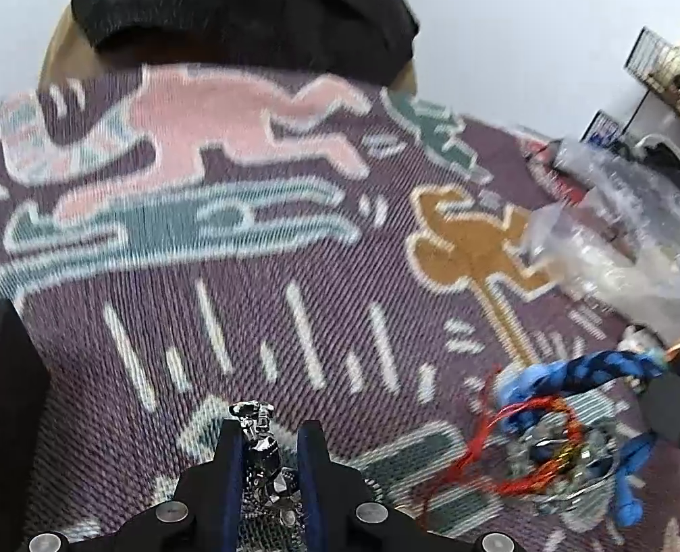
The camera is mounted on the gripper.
The spot at (80,405) and the spot at (376,459): which of them is farther from the lens? -> The spot at (376,459)
Let me check the distance from the spot at (80,405) to the spot at (156,121). No need to be exact. Say it as you would aloud. -> Twenty-three centimetres
How much distance separates the camera from the spot at (156,121)? No need to be exact. Say it as you would aloud. -> Twenty-eight centimetres
Check whether the distance from the camera to the spot at (150,86) is below 68 centimetres. -> Yes
Please give distance of the spot at (376,459) from the spot at (150,86). No need to be exact. Say it as you would aloud. -> Thirty-one centimetres
Give me the range from the camera to the spot at (342,366). No need to be exact. Say it as you would aloud. -> Twenty centimetres
Compute the norm of the vector from the spot at (539,49) to the spot at (336,501). No need to be exact. Say it as you would aloud. -> One hundred five centimetres
